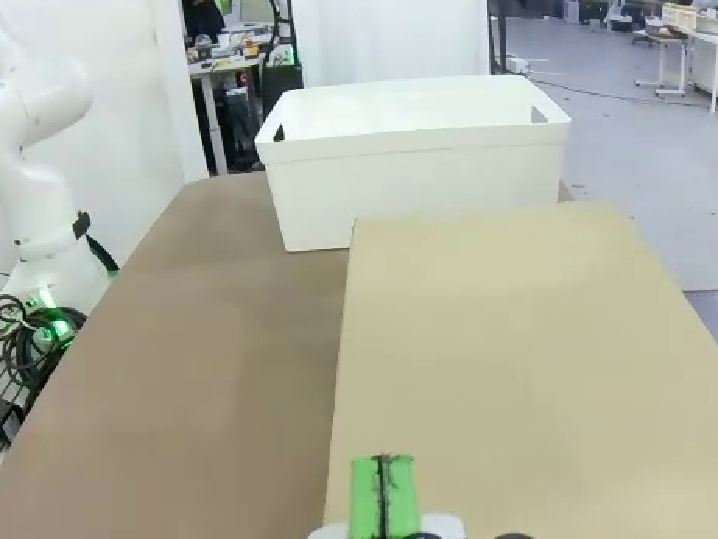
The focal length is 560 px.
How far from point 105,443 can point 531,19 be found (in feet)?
18.50

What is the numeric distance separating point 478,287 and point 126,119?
1.58 meters

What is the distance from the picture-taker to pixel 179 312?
0.59 metres

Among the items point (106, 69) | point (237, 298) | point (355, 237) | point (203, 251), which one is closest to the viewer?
point (355, 237)

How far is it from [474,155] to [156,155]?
4.540 feet

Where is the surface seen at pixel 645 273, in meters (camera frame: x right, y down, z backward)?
(0.192, 0.001, -0.348)

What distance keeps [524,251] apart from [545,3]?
18.043ft

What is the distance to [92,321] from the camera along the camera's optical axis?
23.33 inches

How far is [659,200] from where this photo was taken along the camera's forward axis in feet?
9.58

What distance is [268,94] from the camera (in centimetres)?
279.2

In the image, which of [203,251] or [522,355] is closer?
[522,355]

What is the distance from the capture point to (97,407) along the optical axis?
1.539 ft

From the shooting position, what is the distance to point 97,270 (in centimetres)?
83.2

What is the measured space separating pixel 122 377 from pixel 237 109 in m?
2.69

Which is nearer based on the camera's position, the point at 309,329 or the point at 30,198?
the point at 309,329

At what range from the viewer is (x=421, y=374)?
0.29 meters

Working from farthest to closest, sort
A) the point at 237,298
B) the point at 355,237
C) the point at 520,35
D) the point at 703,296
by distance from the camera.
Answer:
the point at 520,35, the point at 703,296, the point at 237,298, the point at 355,237

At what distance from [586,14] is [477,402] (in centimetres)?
584.3

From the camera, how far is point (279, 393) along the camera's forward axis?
46.7 centimetres

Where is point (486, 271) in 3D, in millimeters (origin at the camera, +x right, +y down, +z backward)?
(85, 1, -370)

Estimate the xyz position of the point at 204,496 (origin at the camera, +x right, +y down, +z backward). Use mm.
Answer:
(-113, 163, -379)

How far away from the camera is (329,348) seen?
515mm

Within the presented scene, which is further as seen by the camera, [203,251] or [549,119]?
[203,251]
